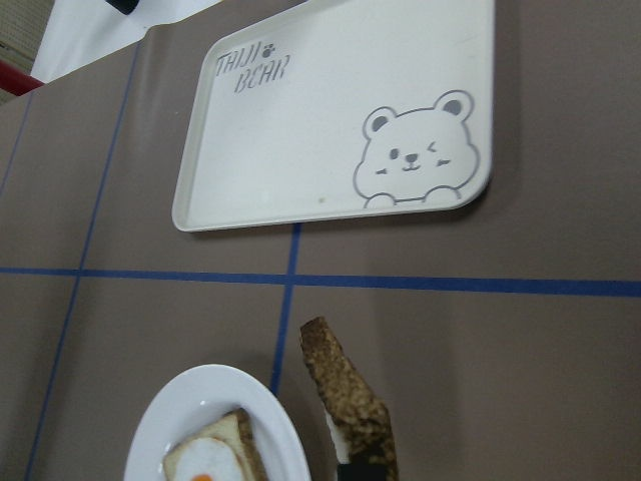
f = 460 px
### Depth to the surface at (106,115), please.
69.3 cm

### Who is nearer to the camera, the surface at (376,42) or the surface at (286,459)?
The surface at (286,459)

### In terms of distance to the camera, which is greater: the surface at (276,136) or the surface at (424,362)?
The surface at (276,136)

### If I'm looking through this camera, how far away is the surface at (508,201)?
33.7 cm

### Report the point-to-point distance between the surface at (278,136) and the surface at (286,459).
30.3 cm

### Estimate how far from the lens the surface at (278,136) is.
47.9 cm

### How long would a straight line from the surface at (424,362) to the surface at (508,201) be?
13.2 cm

